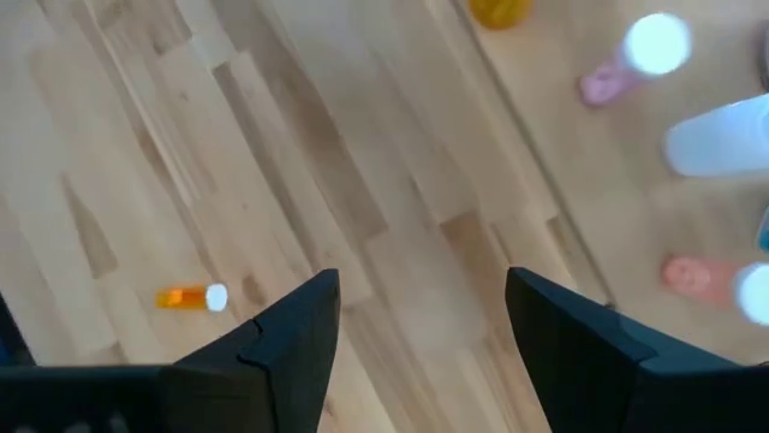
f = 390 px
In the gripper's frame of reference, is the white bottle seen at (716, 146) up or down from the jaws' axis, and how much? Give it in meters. Up: 0.022 meters.
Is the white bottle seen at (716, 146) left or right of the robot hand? Right.
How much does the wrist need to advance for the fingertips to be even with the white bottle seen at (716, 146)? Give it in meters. Around 0.092 meters.
